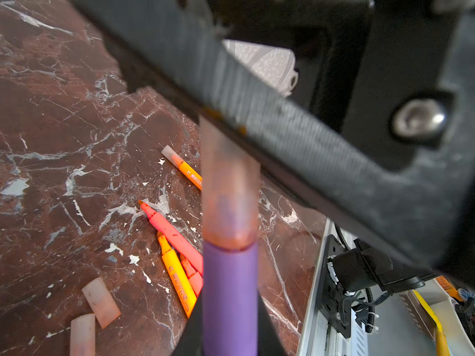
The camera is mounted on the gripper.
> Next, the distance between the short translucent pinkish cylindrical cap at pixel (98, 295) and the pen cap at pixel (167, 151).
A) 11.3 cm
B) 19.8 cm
B) 19.8 cm
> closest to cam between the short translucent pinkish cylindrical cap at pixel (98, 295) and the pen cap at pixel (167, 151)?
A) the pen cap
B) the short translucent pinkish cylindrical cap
B) the short translucent pinkish cylindrical cap
